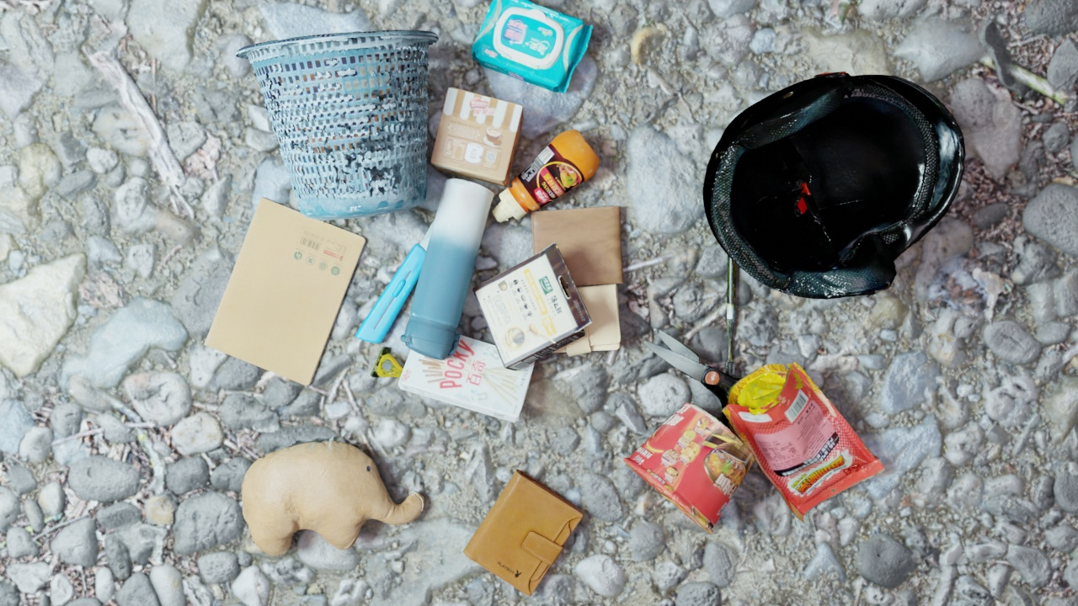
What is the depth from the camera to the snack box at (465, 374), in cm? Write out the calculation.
Edges: (407, 356), (527, 390)
Physical size across the line of sight ≈ 15.8 cm
Size in the image = sqrt((527 - 407)^2 + (390 - 356)^2) = 125 px
Focal length ≈ 770 px
Distance from the camera = focal length * physical size / size in the image = 770 * 15.8 / 125 = 97.3 cm
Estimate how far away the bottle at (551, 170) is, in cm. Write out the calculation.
Edges: (491, 212), (590, 145)
Physical size across the line of sight ≈ 15.0 cm
Size in the image = sqrt((590 - 491)^2 + (212 - 145)^2) = 120 px
Distance from the camera = focal length * physical size / size in the image = 770 * 15.0 / 120 = 96.2 cm
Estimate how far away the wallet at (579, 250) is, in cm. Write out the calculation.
Edges: (533, 246), (621, 246)
Physical size across the line of sight ≈ 11.3 cm
Size in the image = 621 - 533 = 88 px
Distance from the camera = focal length * physical size / size in the image = 770 * 11.3 / 88 = 98.9 cm
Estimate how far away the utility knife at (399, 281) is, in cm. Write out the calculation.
Edges: (429, 231), (358, 338)
Physical size across the line of sight ≈ 16.5 cm
Size in the image = sqrt((429 - 358)^2 + (338 - 231)^2) = 128 px
Distance from the camera = focal length * physical size / size in the image = 770 * 16.5 / 128 = 99.3 cm
